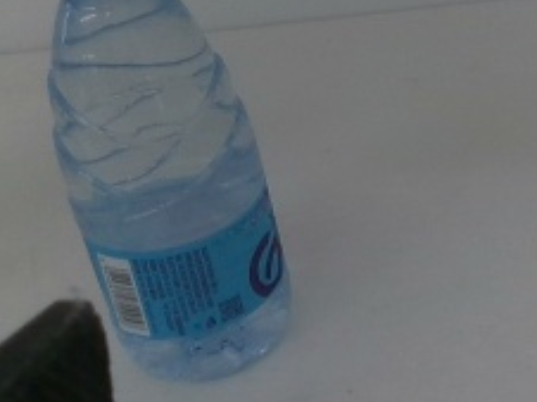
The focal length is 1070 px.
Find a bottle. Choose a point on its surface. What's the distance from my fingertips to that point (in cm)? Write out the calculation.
Where the fingertips would meet: pixel (440, 381), depth ≈ 11.9 cm
Bottle: pixel (155, 146), depth ≈ 34.0 cm
Ahead = object depth - fingertip depth = 34.0 - 11.9 = 22.1 cm
Right of the fingertips ≈ -7.8 cm
Down from the fingertips ≈ -1.5 cm
Straight-line distance = √(ahead² + right² + down²) = √(22.1² + (-7.8)² + (-1.5)²) = 23.5 cm
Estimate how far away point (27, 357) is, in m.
0.099
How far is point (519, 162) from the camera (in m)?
0.486
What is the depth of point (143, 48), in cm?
33.3
